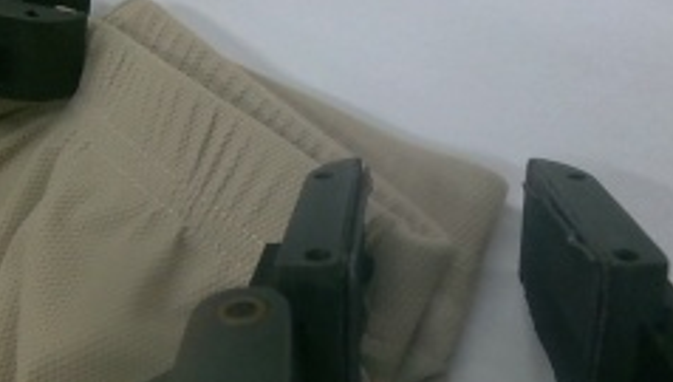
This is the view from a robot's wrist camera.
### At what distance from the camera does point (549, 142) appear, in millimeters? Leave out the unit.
119

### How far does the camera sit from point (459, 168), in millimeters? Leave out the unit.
115

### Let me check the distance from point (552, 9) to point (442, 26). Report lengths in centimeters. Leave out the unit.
2.7

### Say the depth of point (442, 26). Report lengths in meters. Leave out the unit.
0.152

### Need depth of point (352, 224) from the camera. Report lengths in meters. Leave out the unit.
0.082

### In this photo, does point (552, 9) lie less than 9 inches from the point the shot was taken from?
yes

